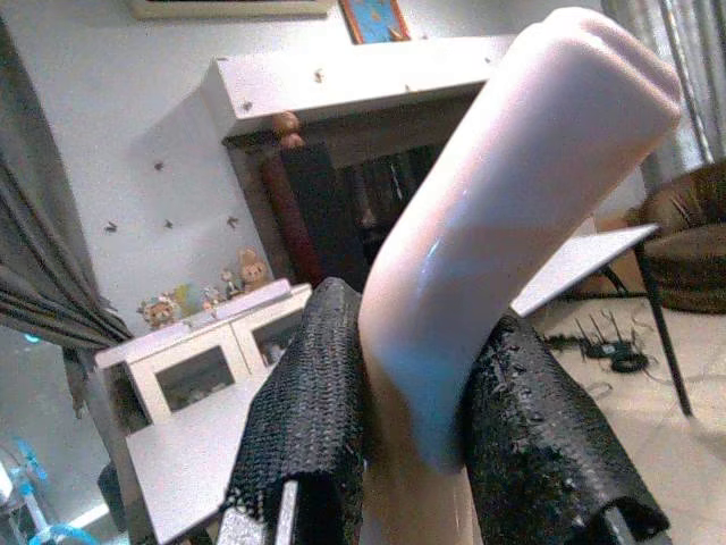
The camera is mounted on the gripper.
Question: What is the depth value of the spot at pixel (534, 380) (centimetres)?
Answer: 6.4 cm

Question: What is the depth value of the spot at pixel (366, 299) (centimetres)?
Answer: 7.6 cm

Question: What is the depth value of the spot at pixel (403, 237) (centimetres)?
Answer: 7.3 cm

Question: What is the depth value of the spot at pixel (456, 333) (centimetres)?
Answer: 6.9 cm

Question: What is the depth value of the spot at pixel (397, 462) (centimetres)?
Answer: 7.8 cm

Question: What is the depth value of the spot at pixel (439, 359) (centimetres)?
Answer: 7.0 cm

